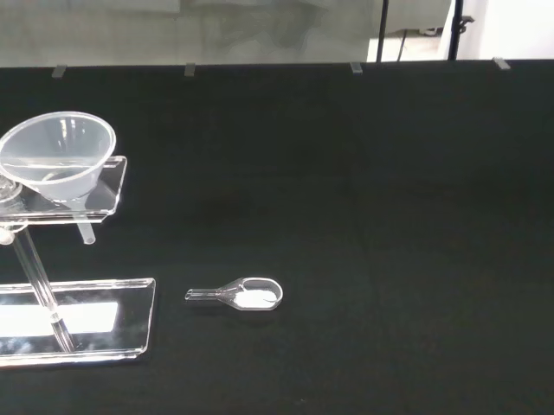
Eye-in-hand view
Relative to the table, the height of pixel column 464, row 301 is 0 millimeters.
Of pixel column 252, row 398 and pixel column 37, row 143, pixel column 252, row 398 is lower.
